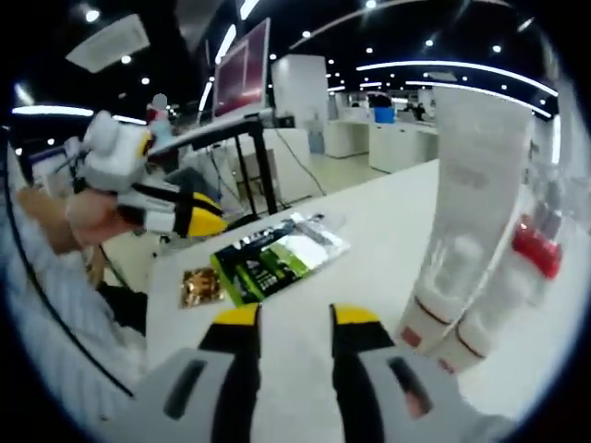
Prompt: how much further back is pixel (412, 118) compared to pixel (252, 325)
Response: About 122.2 in.

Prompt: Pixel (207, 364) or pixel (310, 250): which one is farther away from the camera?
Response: Pixel (310, 250).

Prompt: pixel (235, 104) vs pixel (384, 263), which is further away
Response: Pixel (235, 104).

